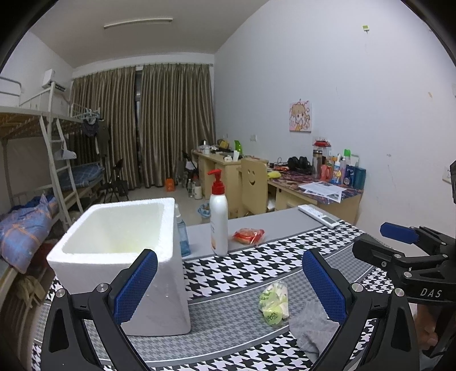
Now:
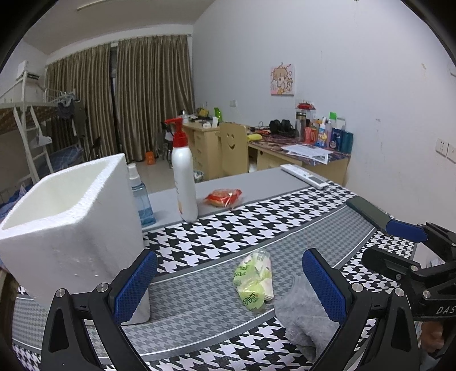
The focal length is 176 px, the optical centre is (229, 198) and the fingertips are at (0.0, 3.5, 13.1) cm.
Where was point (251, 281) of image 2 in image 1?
[273, 303]
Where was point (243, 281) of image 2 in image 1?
[267, 303]
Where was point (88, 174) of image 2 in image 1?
[141, 211]
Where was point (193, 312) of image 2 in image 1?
[226, 327]
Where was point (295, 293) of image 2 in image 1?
[305, 314]
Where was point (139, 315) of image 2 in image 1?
[180, 327]
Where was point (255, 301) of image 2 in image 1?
[275, 318]
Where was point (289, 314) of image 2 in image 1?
[300, 329]
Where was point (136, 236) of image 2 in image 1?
[181, 266]
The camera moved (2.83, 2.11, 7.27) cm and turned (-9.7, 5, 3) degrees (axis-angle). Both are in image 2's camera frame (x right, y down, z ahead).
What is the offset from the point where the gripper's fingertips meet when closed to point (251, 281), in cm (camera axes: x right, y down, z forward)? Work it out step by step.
Match in image 1: (273, 303)
Lens distortion: too large to triangulate
Estimated depth ≈ 19.5 cm
Right of the camera ≈ 2.7 cm
Down from the camera ≈ 10.0 cm
From the fingertips = (right, down, depth) - fingertips = (2.7, 10.0, 19.5) - (0.0, 3.5, 13.1) = (2.7, 6.5, 6.4) cm
Between the fingers? no
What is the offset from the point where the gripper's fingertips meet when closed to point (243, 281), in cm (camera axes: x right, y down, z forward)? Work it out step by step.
Match in image 1: (267, 303)
Lens distortion: too large to triangulate
Estimated depth ≈ 19.6 cm
Right of the camera ≈ 1.7 cm
Down from the camera ≈ 10.0 cm
From the fingertips = (right, down, depth) - fingertips = (1.7, 10.0, 19.6) - (0.0, 3.5, 13.1) = (1.7, 6.5, 6.5) cm
Between the fingers? no
